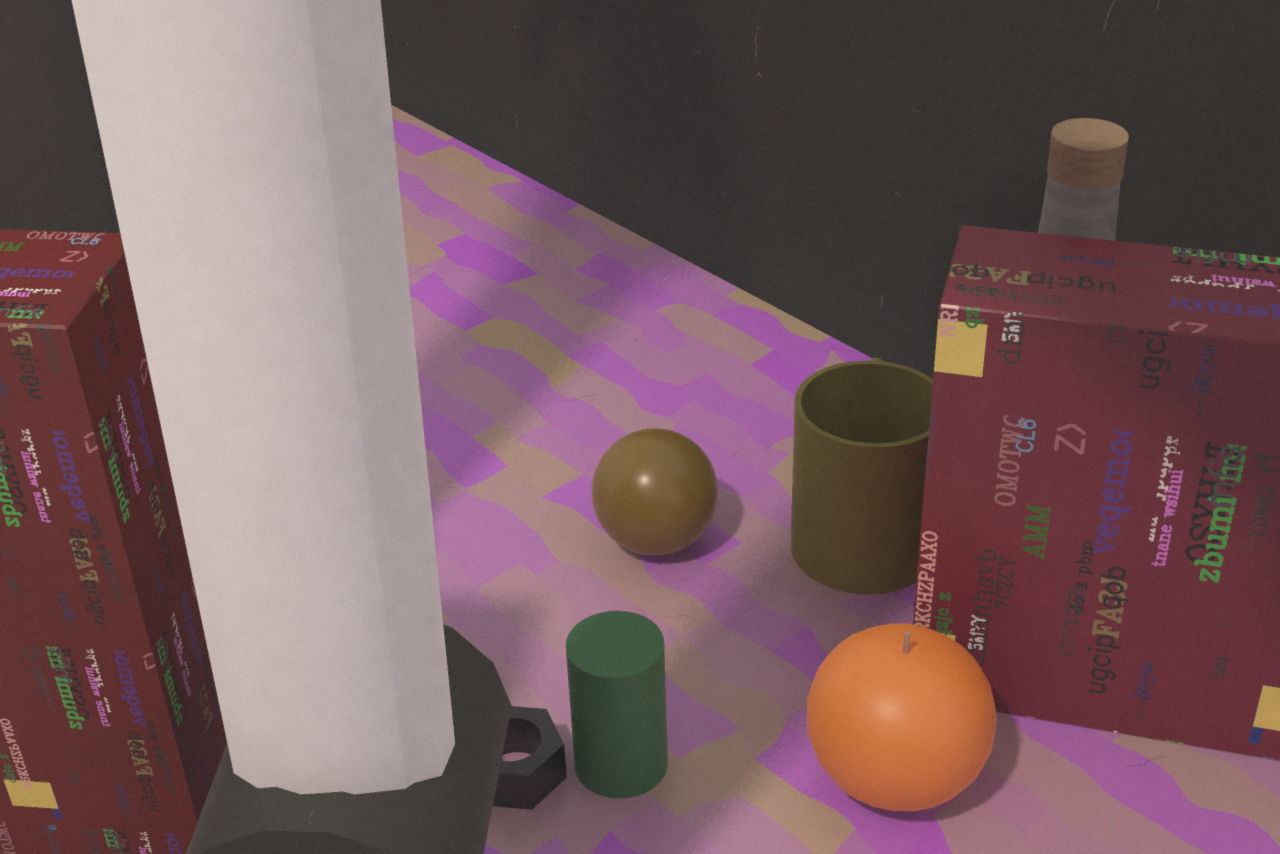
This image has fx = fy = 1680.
Give me the depth of the mug at pixel (860, 482). Answer in m. -> 0.761 meters
I'm trying to figure out if the cylinder at pixel (618, 703) or the ball at pixel (654, 491) is closer to the camera. Which? -> the cylinder
Taking depth into account, what's the distance between the ball at pixel (654, 491) and the mug at pixel (860, 482) (m)? -> 0.097 meters
Compute the depth of pixel (260, 285) in camera coordinates. Answer in m. -> 0.381 meters
If I'm looking through this camera, how far away is pixel (972, 453) (m)? -> 0.658 meters
